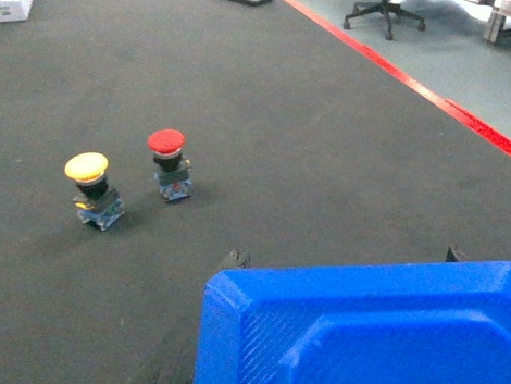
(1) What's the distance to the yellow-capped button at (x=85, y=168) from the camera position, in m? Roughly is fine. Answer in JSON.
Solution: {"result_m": 0.43}
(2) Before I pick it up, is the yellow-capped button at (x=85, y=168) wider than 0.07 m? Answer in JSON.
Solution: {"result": false}
